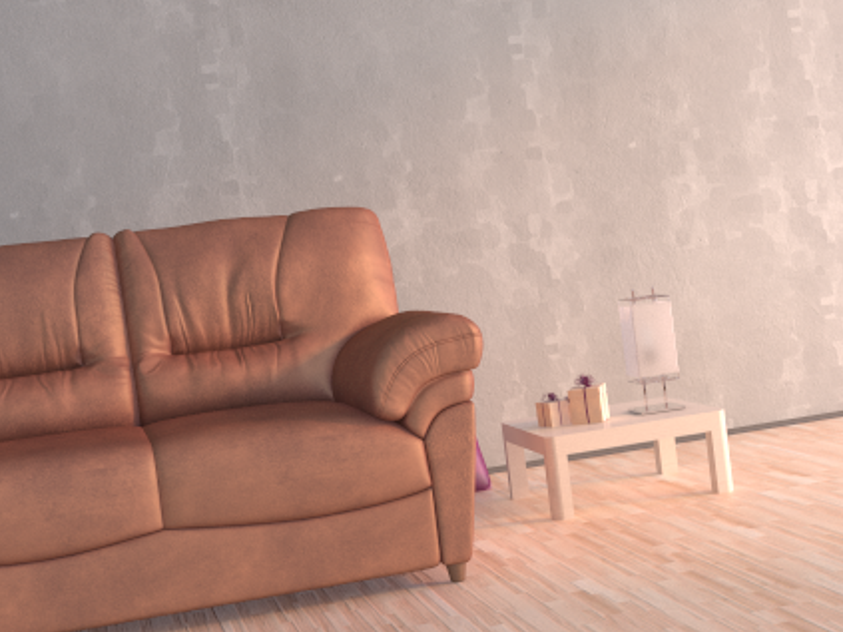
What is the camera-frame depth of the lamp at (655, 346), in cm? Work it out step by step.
Opposite edges: (644, 296), (657, 412)
Actual size across the line of sight ≈ 35.2 cm
Size in the image = √((657 - 644)² + (412 - 296)²) = 117 px
Focal length ≈ 1770 px
Distance from the camera = focal length × actual size / size in the image = 1770 × 35.2 / 117 = 532.5 cm
